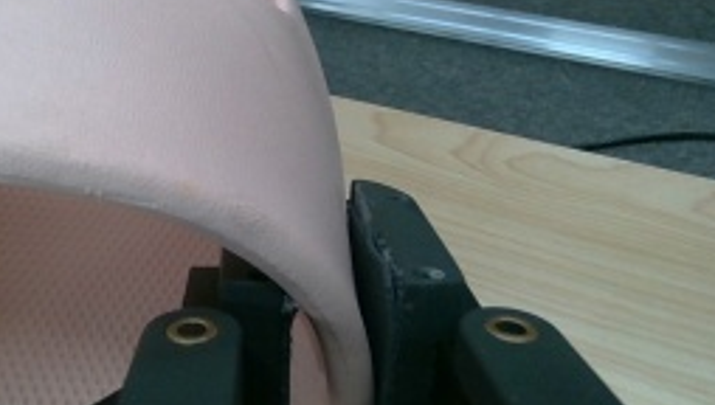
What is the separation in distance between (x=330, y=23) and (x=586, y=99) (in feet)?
1.80

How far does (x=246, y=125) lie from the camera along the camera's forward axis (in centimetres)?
8.0

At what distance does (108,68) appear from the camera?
0.234 feet

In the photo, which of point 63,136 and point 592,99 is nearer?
point 63,136

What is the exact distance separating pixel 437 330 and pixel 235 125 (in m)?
0.04

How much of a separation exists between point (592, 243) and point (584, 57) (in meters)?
1.06

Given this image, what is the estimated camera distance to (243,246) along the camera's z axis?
73 mm

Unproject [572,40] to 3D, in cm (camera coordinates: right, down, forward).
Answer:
(42.9, -32.9, 131.7)

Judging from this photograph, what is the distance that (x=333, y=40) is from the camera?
135.0cm

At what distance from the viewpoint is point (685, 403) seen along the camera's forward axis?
0.30m

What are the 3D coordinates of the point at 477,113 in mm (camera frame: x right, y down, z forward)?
(229, -175, 1252)

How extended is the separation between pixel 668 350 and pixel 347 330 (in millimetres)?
277

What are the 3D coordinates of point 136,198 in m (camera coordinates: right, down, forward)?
(-0.025, 0.000, 0.066)

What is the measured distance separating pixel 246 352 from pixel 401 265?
2.3 centimetres

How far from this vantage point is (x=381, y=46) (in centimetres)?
133.7

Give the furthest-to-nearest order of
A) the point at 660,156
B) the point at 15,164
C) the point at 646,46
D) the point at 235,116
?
the point at 646,46, the point at 660,156, the point at 235,116, the point at 15,164

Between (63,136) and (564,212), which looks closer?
(63,136)

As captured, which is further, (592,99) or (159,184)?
(592,99)

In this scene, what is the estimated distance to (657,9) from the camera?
1355 mm

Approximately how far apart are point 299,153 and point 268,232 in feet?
0.06

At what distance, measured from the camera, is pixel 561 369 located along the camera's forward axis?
0.07 meters

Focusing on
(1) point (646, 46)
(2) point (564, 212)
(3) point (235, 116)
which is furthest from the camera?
(1) point (646, 46)

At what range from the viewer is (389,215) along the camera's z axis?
3.82 inches
